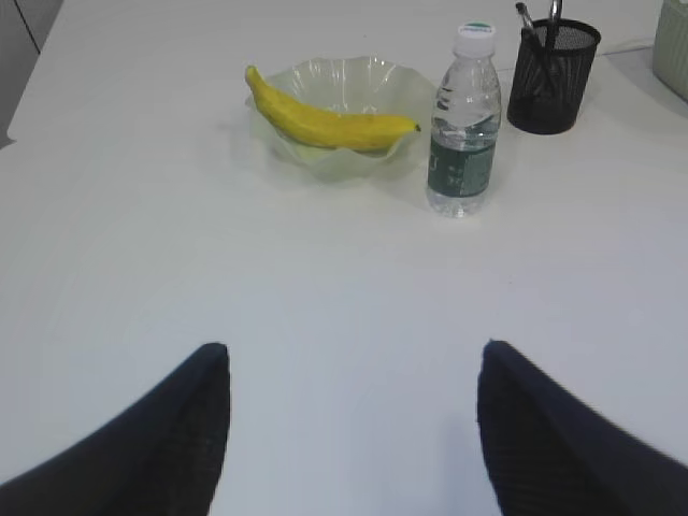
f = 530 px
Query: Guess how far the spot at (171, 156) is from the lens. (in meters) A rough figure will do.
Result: Approximately 0.63 m.
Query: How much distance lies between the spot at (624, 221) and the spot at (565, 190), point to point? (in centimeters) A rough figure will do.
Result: Approximately 6 cm.
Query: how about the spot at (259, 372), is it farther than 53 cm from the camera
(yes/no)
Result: No.
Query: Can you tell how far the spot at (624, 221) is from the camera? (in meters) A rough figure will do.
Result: Approximately 0.52 m.
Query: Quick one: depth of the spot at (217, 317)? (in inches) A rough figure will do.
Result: Approximately 18 in.
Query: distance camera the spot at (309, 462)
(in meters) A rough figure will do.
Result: Approximately 0.36 m.
